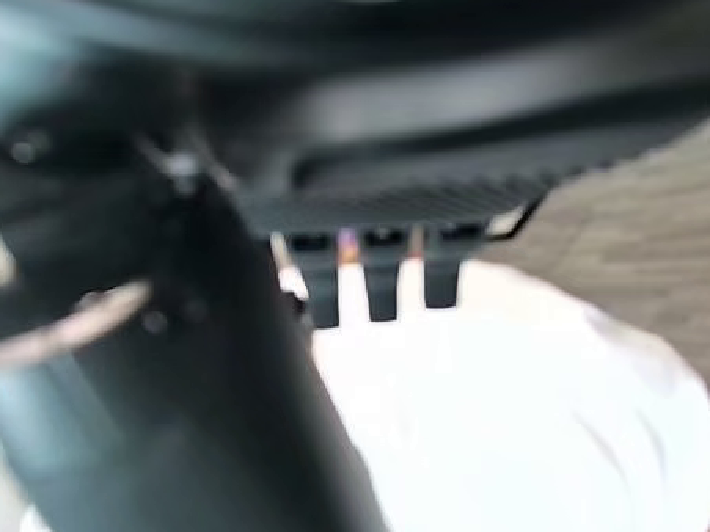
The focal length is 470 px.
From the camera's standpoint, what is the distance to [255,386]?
3.18 inches

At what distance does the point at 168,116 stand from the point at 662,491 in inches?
19.53

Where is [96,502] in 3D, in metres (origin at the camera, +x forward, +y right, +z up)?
(0.071, -0.037, -0.034)

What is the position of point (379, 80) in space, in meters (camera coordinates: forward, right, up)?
(0.064, 0.003, 0.025)

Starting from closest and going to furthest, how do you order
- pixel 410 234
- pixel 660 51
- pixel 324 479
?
pixel 660 51 → pixel 324 479 → pixel 410 234

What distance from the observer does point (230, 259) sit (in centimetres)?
8.2

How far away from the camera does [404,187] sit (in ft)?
0.286

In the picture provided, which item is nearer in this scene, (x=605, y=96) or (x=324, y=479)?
(x=605, y=96)

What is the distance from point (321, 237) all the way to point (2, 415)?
0.083 meters

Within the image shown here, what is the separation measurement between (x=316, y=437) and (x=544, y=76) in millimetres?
71

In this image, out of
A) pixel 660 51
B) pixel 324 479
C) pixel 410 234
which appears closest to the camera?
pixel 660 51

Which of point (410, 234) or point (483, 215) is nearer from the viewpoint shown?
point (483, 215)

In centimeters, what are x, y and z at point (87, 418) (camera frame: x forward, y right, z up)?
(6.6, -3.6, -2.0)

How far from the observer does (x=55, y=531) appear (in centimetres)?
7.8

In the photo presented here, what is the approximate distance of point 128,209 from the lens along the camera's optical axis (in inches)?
2.95

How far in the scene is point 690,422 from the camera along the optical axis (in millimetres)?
408

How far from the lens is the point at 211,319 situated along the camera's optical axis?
0.077m

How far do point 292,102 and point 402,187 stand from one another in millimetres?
28

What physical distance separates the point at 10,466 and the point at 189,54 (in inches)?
2.52

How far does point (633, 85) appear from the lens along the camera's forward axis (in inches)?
2.46

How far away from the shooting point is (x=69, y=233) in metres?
0.071

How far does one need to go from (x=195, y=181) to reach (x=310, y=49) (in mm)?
32

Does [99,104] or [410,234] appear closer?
[99,104]
